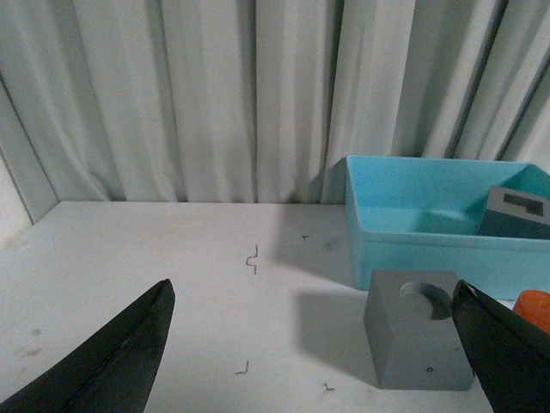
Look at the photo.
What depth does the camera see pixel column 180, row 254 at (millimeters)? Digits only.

531

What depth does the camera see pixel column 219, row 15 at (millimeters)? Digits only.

477

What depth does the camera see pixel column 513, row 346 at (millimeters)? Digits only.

77

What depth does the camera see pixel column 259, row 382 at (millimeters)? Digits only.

353

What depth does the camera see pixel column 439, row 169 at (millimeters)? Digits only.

587

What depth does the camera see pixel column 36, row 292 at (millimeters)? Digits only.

464

